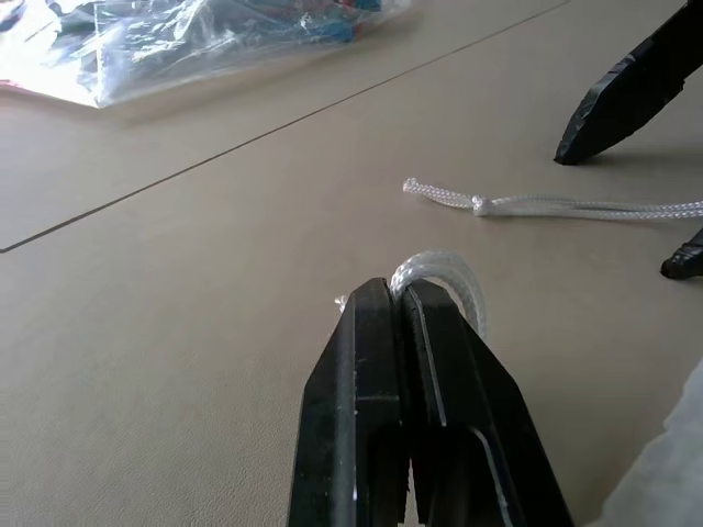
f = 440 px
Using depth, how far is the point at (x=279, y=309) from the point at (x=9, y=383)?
Around 9.4 cm, point to point.
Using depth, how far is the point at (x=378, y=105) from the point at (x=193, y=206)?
Around 14.7 cm, point to point.
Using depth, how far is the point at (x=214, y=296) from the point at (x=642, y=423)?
Around 15.3 cm, point to point.
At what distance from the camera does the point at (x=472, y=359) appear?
The point at (x=472, y=359) sits about 6.6 cm away.
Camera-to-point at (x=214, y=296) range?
Somewhere near 17.0 cm.
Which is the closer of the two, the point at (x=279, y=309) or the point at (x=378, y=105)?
That would be the point at (x=279, y=309).
